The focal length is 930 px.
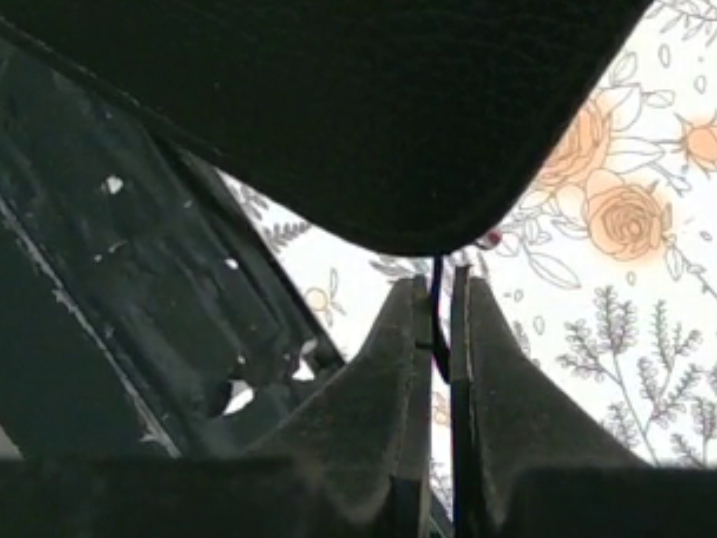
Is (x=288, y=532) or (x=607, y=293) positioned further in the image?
(x=607, y=293)

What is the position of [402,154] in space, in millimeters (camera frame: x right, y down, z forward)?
(5, -12, 97)

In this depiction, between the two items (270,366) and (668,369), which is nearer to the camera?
(668,369)

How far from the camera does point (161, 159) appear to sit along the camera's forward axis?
34.6 cm

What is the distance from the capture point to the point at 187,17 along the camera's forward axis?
9.7 centimetres

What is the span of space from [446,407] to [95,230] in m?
0.29

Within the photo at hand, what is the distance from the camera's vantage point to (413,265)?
33.6 cm

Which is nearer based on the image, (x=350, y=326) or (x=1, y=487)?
(x=1, y=487)

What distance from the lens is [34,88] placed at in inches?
13.68

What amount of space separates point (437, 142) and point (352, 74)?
11 millimetres

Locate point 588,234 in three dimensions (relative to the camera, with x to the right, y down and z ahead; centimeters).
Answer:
(8.1, -1.2, 32.1)

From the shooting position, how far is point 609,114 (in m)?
0.31

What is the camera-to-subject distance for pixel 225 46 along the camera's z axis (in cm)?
9.8

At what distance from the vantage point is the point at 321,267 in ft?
1.12

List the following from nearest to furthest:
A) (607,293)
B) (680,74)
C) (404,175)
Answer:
(404,175) → (680,74) → (607,293)

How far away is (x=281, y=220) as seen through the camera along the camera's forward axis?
1.112 feet

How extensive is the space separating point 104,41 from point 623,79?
0.776ft

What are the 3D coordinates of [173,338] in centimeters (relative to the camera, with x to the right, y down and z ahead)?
(-6.9, 2.5, 36.3)

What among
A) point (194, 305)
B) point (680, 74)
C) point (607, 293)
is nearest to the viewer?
point (680, 74)

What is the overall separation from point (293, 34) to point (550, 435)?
0.05 meters

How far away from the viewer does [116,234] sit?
14.04 inches

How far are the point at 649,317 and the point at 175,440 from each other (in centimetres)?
18.5
